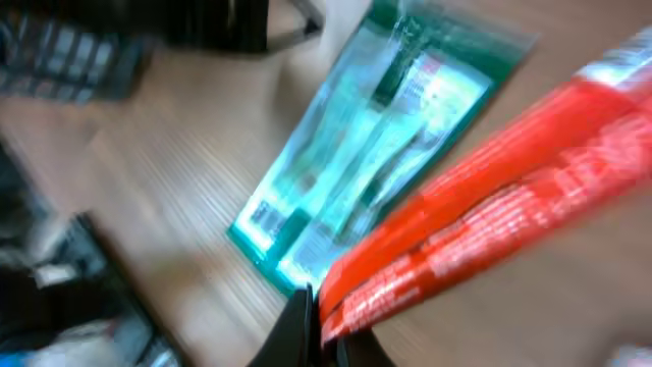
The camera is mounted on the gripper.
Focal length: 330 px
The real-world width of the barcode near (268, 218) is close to 33 mm.
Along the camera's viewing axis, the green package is 277 mm out.
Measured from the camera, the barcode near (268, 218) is 339 mm away.
